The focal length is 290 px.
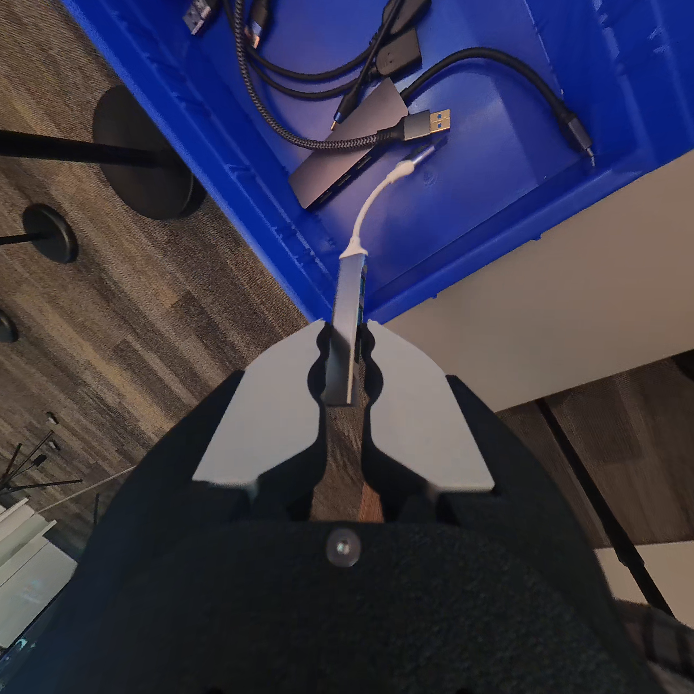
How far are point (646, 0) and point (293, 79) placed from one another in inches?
7.90

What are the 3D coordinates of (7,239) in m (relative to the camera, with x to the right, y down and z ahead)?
(-1.336, -0.423, 1.145)

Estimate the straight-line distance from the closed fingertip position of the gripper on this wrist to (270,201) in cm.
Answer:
13.2

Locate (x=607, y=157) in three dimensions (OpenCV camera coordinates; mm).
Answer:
(160, -117, 179)

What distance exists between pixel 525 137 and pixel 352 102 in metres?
0.12

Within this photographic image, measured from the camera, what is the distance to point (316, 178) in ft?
0.76

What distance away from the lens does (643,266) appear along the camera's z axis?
8.85 inches

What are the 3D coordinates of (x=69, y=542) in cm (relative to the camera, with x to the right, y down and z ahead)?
(-295.2, 208.0, 309.5)

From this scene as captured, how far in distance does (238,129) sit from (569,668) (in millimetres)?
292

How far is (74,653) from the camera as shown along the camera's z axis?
0.04 meters

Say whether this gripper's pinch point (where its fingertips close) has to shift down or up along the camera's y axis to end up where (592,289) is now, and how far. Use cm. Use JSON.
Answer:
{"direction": "up", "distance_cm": 3.8}

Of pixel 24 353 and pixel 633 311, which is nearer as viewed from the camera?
pixel 633 311

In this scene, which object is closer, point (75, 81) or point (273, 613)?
point (273, 613)

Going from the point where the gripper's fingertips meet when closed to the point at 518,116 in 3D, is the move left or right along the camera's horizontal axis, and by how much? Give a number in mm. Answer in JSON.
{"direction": "right", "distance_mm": 118}

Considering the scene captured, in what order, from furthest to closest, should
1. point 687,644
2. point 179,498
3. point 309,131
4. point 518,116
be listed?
point 687,644
point 309,131
point 518,116
point 179,498

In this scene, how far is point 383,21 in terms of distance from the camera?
184mm

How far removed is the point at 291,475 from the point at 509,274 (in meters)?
0.25

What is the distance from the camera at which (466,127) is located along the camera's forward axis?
209 millimetres

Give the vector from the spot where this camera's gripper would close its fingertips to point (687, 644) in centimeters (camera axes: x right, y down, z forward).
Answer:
(33.1, 29.8, 13.9)

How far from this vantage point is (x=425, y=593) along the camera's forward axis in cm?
4.4

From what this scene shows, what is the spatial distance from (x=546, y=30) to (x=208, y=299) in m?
1.29

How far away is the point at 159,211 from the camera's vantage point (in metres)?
1.05

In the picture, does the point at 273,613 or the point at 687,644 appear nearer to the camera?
the point at 273,613

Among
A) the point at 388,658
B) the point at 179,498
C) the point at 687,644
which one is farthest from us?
the point at 687,644

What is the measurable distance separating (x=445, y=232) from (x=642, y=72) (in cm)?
12.5

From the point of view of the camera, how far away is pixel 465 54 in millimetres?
181

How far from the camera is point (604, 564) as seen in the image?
1.35 m
